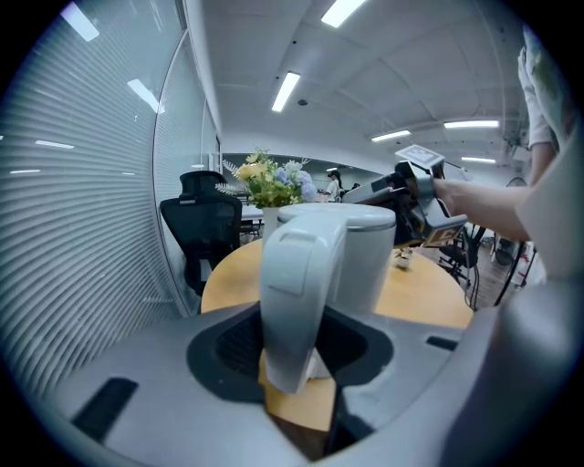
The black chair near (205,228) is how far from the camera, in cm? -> 69.1 centimetres from the camera.
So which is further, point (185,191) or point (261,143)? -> The more distant is point (261,143).
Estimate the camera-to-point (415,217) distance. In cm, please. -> Around 16.6 centimetres.
